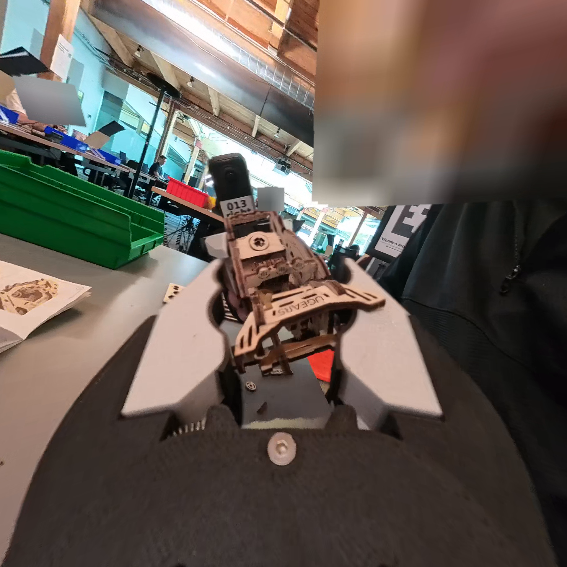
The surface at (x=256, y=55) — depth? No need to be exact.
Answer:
approximately 127 inches
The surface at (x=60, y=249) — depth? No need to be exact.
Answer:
approximately 15 inches
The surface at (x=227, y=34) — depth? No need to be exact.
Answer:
approximately 118 inches
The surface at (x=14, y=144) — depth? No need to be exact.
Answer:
approximately 71 inches
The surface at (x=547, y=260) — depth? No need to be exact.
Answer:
approximately 8 inches
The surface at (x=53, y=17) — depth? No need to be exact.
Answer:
approximately 114 inches
